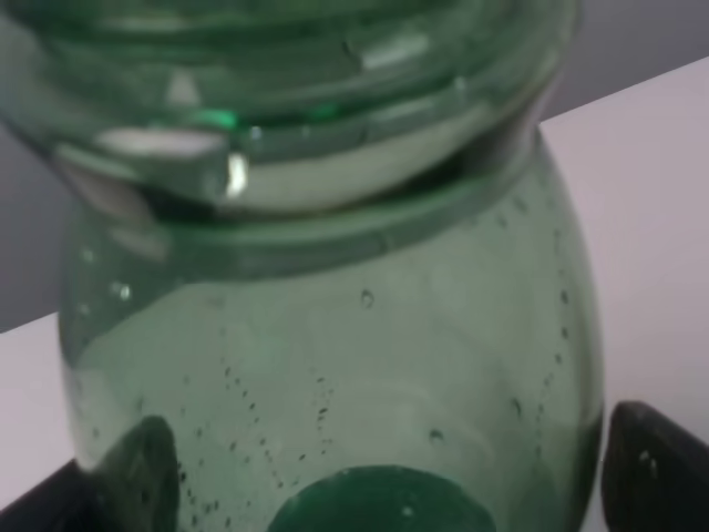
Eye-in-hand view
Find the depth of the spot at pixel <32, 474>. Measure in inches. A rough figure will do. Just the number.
10
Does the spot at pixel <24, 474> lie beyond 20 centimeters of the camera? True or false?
True.
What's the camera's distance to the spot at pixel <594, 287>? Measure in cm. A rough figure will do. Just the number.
31
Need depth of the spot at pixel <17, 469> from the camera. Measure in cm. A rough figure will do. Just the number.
25
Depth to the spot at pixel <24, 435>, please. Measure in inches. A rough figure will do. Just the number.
10
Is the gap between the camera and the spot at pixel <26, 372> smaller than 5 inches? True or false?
False.
